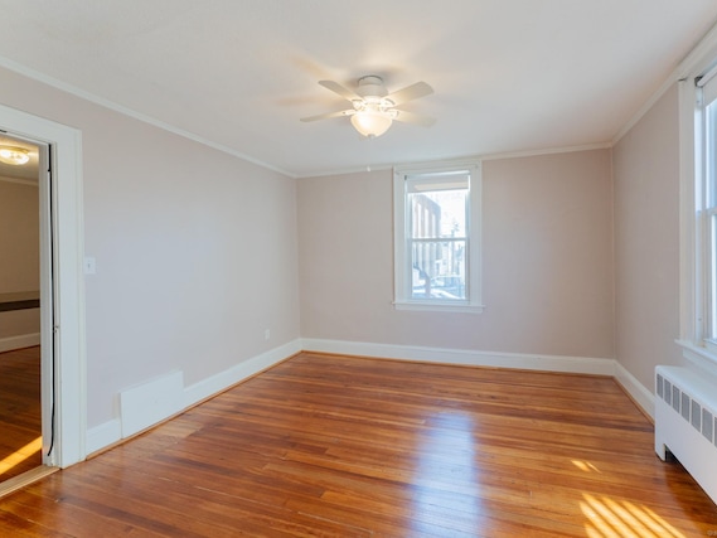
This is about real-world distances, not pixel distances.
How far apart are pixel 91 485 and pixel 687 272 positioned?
12.6 ft

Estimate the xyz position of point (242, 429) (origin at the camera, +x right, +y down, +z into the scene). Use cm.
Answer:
(-89, 124, 275)

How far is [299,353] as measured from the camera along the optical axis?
4.84 meters

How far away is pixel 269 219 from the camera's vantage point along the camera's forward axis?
170 inches

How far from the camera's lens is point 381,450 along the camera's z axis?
2367mm

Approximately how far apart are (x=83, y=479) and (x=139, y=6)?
2.59m

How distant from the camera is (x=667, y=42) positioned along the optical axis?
184cm

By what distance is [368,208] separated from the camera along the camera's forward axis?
4.53m

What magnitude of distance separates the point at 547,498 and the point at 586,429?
3.24 ft

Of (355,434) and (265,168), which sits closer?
(355,434)

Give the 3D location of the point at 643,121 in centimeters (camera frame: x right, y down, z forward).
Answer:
(229, -118, 273)

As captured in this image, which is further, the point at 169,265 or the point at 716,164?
the point at 169,265

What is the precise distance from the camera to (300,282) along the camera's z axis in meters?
4.92

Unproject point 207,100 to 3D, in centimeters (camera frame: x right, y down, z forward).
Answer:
(-107, -120, 254)

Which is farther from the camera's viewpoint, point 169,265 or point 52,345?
point 169,265

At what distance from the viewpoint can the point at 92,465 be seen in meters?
2.31

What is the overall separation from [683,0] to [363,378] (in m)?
3.60

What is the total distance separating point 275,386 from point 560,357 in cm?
309

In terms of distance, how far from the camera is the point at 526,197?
3844 mm

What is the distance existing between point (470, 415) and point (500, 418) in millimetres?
233

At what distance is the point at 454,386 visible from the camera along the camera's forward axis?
11.5 ft

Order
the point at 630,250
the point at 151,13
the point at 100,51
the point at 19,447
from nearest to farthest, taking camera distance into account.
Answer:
the point at 151,13 < the point at 100,51 < the point at 19,447 < the point at 630,250

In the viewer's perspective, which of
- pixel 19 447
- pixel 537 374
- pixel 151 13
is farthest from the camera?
pixel 537 374
